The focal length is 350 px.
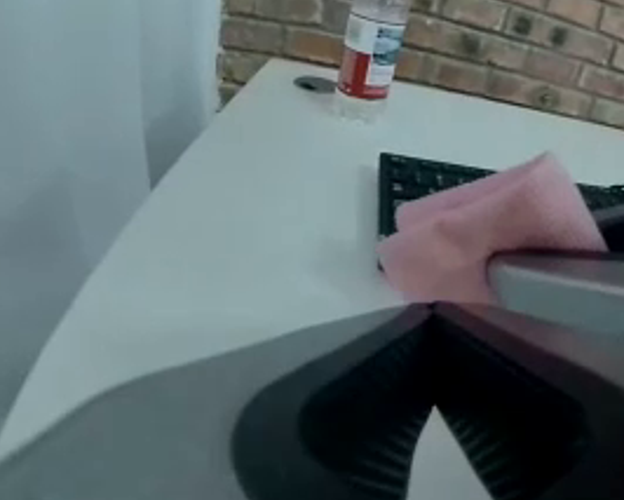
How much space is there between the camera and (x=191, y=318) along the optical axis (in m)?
0.208

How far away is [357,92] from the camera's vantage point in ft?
1.194

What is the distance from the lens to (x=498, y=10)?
42.4 centimetres

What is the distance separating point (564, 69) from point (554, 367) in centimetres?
66.4

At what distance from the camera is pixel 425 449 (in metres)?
0.162

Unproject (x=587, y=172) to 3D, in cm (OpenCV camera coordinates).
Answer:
(35.9, -8.3, 36.6)

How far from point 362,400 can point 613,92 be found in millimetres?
767

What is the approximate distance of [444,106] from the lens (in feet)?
1.572

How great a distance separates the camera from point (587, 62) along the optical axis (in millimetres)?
449

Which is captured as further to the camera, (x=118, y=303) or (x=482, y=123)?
(x=482, y=123)

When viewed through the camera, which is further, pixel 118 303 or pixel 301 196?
pixel 301 196

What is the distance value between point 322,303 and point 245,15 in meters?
0.507

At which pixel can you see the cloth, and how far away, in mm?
[484,224], 137 mm

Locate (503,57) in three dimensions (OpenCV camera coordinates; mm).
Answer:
(320, -322, 479)

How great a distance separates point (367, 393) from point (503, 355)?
1.29 inches

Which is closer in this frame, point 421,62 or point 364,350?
point 364,350

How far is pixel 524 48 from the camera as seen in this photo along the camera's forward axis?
459 mm

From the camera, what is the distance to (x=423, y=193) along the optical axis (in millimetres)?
263
